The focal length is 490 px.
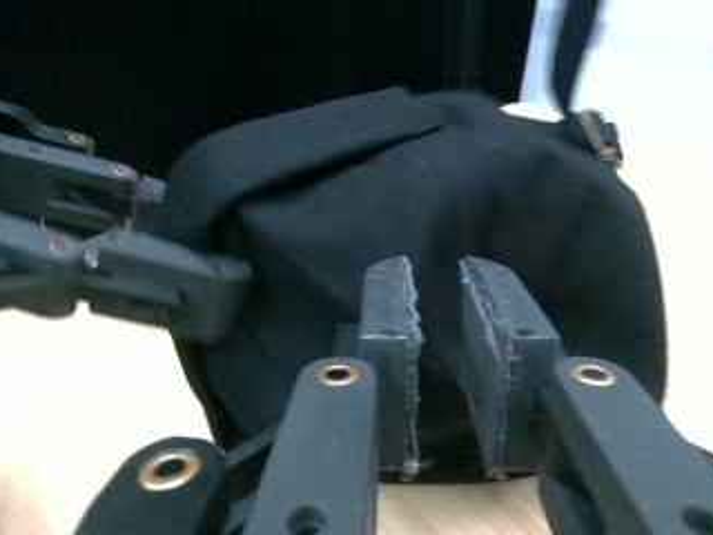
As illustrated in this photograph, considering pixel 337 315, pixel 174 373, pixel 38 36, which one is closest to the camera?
pixel 337 315

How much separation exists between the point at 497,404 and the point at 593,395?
0.019 meters

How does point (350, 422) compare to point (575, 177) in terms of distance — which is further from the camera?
point (575, 177)

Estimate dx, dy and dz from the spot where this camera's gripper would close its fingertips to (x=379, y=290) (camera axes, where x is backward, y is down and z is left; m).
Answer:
(0.018, -0.002, 0.013)

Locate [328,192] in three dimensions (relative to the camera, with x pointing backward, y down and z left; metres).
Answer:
(-0.151, -0.023, 0.008)

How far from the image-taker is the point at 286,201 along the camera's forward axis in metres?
0.149

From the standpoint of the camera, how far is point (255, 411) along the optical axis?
0.156 m

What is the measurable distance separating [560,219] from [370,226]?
5.8cm

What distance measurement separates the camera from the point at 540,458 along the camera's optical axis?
7.7cm

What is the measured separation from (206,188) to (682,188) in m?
0.434

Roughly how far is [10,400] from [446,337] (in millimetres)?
279

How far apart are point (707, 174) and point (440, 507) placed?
0.410 metres

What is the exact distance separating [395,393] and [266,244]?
0.259 feet

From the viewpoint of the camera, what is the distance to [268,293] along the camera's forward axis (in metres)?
0.146

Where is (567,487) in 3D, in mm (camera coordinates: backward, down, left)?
(-66, 31, -30)

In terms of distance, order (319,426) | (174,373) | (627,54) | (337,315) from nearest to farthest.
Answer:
(319,426) < (337,315) < (174,373) < (627,54)

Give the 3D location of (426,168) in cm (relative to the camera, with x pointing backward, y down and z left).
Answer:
(-14.7, -3.0, -2.2)

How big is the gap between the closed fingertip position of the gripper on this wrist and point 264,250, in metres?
0.055

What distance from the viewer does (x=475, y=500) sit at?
0.219 meters

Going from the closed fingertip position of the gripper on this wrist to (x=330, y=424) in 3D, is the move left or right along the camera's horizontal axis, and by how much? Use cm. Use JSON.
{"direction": "left", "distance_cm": 2.1}

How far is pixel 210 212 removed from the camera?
14.3 centimetres

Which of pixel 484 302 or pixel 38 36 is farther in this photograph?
pixel 38 36

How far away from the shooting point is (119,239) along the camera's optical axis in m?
0.103

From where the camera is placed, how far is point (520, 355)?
7.5 cm

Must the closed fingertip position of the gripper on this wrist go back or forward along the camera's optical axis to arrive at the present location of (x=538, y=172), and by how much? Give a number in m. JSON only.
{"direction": "forward", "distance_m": 0.032}

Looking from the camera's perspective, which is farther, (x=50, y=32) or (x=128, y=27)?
(x=128, y=27)

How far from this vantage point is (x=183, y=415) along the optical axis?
27.3 centimetres
